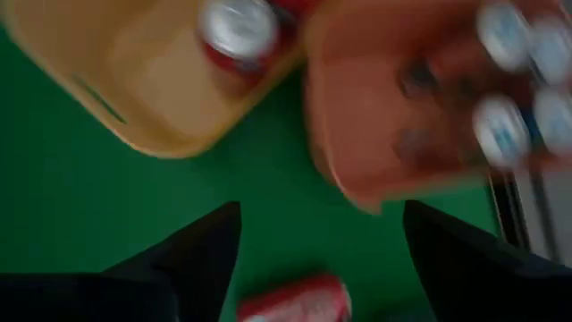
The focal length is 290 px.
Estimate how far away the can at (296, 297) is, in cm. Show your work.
Physical size ~ 10.6 cm
Edge pixels: (252, 297), (349, 297)
Size in pixels = 349 - 252 = 97 px
Depth = focal length * physical size / size in pixels = 290 * 10.6 / 97 = 31.7 cm
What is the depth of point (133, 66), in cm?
32.8
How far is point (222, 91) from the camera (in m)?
0.34
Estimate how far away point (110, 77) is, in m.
0.32
